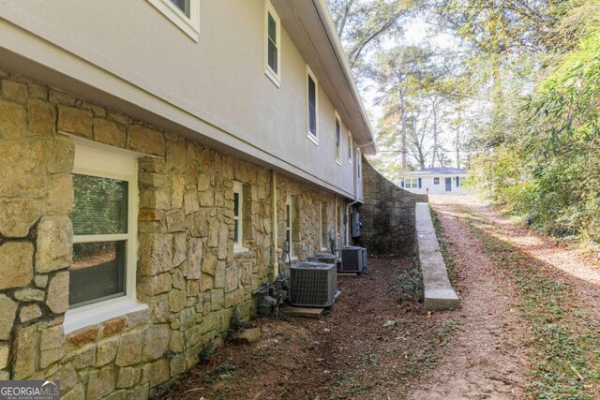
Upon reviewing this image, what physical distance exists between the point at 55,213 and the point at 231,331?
295 centimetres

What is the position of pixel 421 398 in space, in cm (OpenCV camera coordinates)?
(110, 180, 337)

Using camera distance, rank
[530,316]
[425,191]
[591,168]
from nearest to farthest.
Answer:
[530,316], [591,168], [425,191]

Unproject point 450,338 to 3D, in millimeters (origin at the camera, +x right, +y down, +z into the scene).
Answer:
(1870, 1725, 4625)

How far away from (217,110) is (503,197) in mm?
15387

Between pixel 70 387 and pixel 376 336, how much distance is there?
3918mm

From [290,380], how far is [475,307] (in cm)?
316

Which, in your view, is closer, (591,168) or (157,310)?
(157,310)

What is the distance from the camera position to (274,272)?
6484 millimetres

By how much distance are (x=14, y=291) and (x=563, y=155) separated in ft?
30.7

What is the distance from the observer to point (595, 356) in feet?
12.5

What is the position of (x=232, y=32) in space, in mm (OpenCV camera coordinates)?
(-800, -1975, 4379)

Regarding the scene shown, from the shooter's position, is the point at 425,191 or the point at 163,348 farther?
the point at 425,191

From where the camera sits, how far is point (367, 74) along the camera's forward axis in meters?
26.8

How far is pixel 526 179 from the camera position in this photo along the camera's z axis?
12.1 m

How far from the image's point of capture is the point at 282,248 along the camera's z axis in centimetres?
696

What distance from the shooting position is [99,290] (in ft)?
10.3

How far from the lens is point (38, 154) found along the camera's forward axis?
2355mm

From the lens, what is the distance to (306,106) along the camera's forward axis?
25.0 ft

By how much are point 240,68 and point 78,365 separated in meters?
3.49

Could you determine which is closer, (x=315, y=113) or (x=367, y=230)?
(x=315, y=113)

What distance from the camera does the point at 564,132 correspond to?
7020 mm

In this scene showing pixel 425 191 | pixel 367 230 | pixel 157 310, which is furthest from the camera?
pixel 425 191
